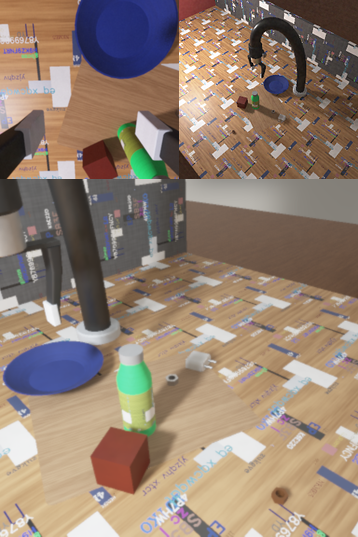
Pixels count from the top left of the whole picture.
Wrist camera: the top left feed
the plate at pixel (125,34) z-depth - 9.0 inches
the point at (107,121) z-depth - 10.6 inches
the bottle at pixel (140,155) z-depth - 7.3 inches
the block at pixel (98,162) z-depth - 9.1 inches
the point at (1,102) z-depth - 9.9 inches
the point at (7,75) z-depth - 9.4 inches
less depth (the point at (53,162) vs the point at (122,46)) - the point at (122,46)
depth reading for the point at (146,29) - 9.0 inches
